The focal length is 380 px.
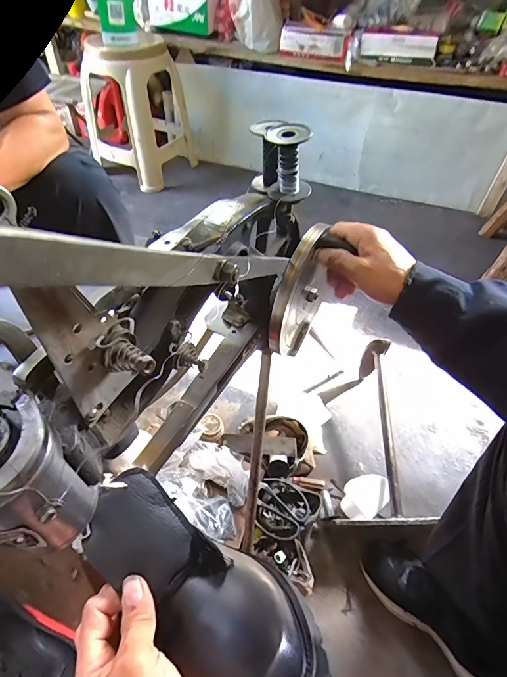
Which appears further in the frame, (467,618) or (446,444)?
(446,444)

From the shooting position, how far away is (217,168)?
1.574m

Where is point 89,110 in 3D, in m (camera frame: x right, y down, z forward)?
(-0.530, -0.736, 1.241)

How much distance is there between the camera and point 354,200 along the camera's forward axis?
1.580 metres

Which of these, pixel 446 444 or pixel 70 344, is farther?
pixel 446 444

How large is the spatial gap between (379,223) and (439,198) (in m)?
0.227

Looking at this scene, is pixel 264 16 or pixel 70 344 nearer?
pixel 70 344

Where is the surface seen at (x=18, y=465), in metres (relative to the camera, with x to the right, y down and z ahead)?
(-0.106, 0.058, 0.174)

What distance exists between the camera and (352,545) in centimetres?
71.6

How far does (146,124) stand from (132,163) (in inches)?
5.82

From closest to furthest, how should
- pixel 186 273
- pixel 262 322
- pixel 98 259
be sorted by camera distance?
pixel 98 259 < pixel 186 273 < pixel 262 322

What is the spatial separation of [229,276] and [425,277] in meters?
0.226

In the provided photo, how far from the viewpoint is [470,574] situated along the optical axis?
52.2 cm

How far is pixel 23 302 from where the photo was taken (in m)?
0.170

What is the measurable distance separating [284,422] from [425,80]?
0.982m

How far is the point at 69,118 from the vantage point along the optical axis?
1485 millimetres

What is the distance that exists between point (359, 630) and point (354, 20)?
1.413 m

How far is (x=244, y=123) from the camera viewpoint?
54.31 inches

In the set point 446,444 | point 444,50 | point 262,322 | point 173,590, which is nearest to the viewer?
point 173,590

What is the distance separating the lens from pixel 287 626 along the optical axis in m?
0.286

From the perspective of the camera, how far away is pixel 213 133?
4.802 ft

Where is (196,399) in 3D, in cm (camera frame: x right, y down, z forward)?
(-6.0, 6.3, 40.0)

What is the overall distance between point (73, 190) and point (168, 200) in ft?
2.904
